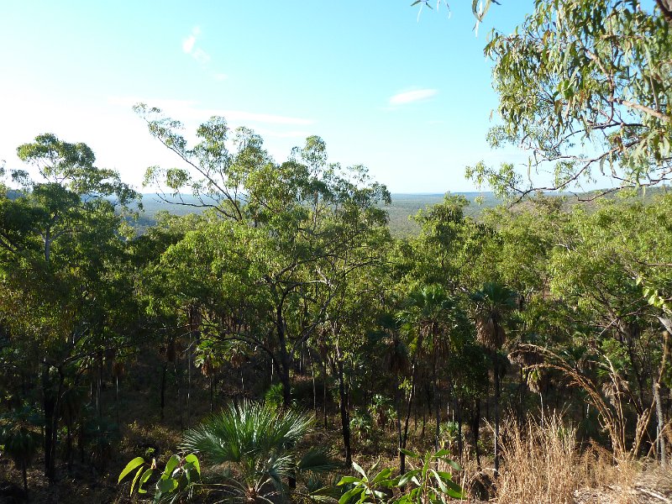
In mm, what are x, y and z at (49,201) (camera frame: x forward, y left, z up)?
(18031, 12340, 2186)

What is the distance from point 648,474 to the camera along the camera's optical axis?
5387 millimetres

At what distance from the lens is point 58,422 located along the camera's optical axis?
16.3 m

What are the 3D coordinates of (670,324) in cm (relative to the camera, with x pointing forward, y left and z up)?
(1209, -966, -210)

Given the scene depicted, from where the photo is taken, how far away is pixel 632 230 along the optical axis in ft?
50.5

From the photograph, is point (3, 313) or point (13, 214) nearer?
point (3, 313)

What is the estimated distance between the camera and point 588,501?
4.93m

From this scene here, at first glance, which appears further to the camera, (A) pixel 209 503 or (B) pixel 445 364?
(B) pixel 445 364

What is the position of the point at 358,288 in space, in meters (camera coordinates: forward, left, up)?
(17.78, -0.94, -1.55)

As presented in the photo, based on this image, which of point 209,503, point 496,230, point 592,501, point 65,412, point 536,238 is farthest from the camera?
point 496,230

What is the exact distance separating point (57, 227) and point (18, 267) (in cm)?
926

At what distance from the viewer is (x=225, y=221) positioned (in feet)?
45.9

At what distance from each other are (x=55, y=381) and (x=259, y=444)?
13.8 metres

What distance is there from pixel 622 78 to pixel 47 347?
49.3 ft

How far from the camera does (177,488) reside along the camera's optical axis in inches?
132

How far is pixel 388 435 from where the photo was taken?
77.6 feet

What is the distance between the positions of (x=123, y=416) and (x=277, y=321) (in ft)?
52.4

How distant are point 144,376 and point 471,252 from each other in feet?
79.5

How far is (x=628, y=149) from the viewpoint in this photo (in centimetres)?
643

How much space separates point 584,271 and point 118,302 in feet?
51.0

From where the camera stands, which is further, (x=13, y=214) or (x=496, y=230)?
(x=496, y=230)

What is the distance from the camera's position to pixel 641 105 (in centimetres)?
499

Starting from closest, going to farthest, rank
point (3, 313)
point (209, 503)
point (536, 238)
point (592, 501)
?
point (592, 501)
point (209, 503)
point (3, 313)
point (536, 238)
